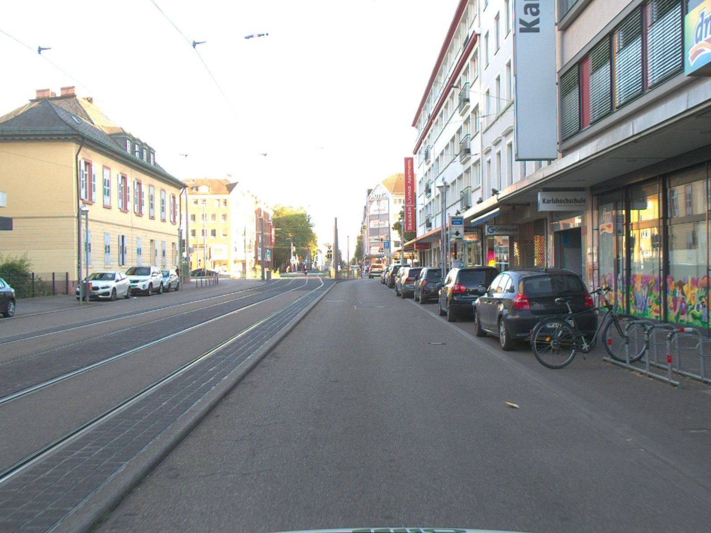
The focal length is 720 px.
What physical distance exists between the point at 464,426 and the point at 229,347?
23.3 feet

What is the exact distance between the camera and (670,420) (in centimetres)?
711

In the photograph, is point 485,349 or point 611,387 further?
point 485,349

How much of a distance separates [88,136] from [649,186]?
36261 millimetres

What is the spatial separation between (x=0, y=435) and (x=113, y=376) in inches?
134

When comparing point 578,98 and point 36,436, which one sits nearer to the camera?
point 36,436

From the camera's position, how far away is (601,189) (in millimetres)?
18794

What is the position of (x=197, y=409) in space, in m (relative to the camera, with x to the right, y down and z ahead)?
(-1.62, 1.39, 7.40)

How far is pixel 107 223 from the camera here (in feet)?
157

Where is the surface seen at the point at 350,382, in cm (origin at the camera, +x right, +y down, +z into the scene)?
(-6, 148, 962)

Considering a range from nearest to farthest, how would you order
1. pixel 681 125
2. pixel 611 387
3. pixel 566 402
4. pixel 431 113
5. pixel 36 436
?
1. pixel 36 436
2. pixel 566 402
3. pixel 611 387
4. pixel 681 125
5. pixel 431 113

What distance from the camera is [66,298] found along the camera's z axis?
39743 millimetres

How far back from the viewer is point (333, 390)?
352 inches

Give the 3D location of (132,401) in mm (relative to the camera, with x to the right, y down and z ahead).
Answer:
(-2494, 1443, 8105)

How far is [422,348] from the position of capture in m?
13.7

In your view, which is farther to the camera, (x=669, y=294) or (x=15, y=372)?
(x=669, y=294)

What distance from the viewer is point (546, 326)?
10.8m

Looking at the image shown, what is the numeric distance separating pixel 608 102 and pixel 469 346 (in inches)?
320

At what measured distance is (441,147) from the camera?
5407 cm

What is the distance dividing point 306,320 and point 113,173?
109 ft

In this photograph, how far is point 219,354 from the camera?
12.2m

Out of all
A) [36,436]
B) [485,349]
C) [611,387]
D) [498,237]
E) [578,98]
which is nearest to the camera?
[36,436]

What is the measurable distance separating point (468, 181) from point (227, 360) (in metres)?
33.8
